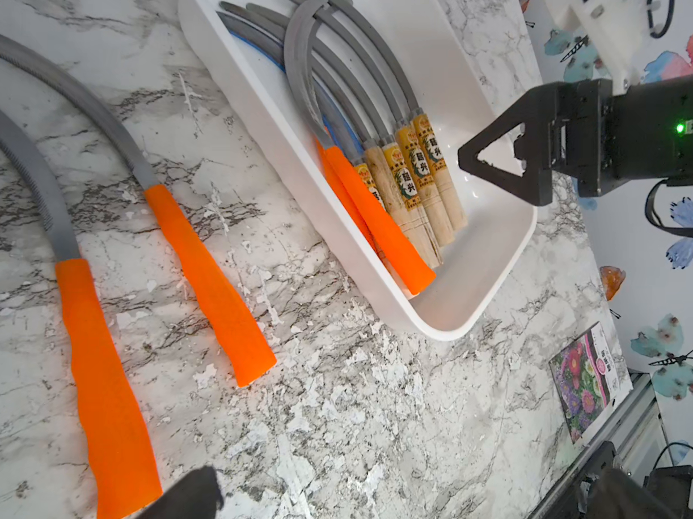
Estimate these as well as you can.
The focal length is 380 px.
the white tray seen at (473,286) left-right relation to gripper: right
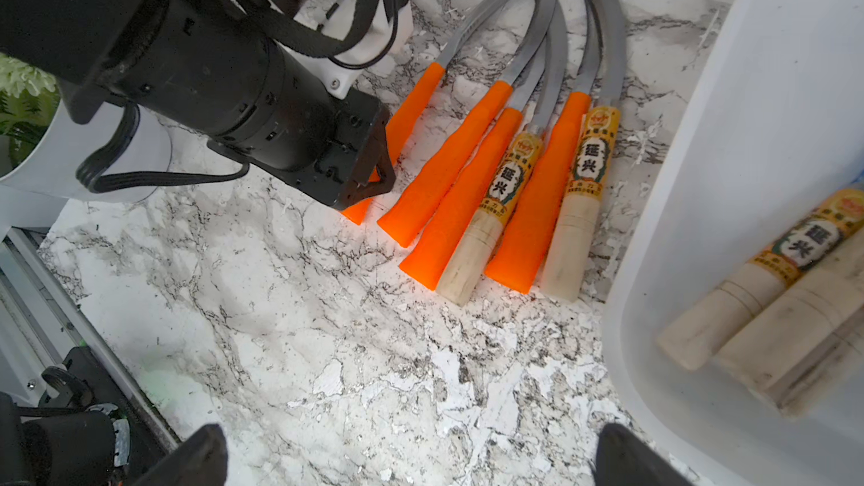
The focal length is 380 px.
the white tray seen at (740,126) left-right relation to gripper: right
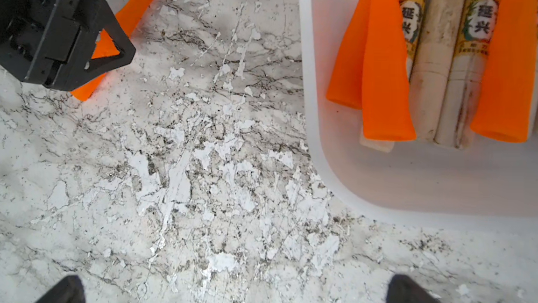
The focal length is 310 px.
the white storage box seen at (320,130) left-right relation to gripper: right
